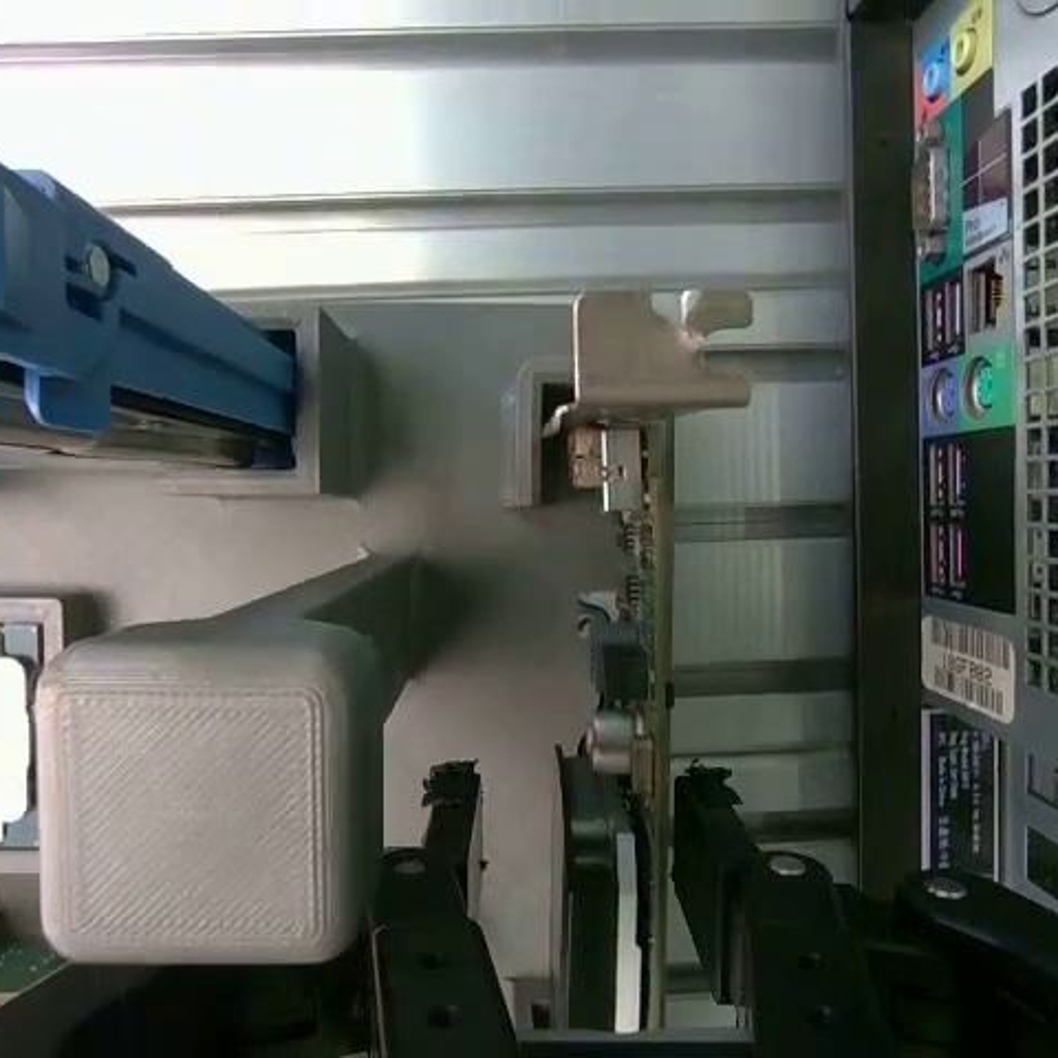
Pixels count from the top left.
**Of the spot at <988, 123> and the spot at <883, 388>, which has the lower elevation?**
spot at <883, 388>

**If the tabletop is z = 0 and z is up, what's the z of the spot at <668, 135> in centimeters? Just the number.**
0.0

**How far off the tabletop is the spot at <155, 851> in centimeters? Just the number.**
14.1

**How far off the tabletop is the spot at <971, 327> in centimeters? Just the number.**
3.9

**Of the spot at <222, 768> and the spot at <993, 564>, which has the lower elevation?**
spot at <993, 564>

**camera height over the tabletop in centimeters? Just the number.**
21.5

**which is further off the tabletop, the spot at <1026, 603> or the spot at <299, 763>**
spot at <299, 763>

